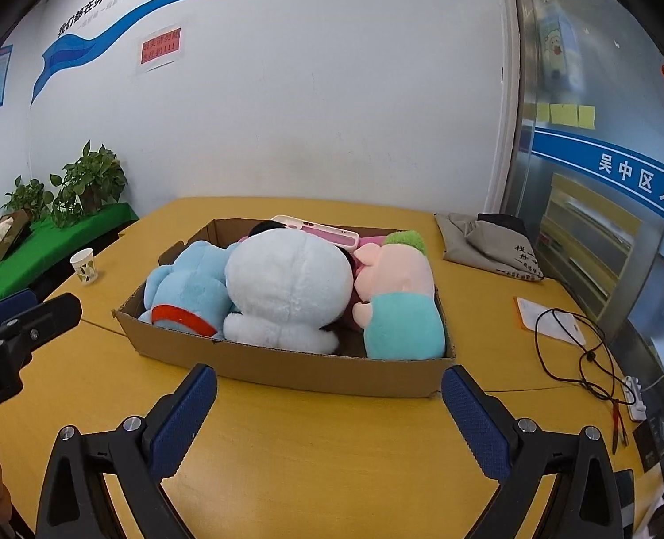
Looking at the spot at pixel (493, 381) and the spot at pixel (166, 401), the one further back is the spot at pixel (493, 381).
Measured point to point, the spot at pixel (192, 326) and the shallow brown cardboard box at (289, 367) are 13.2 centimeters apart.
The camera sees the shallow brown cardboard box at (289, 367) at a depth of 28.3 centimeters.
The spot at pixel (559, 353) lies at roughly 35.7 centimeters from the camera.
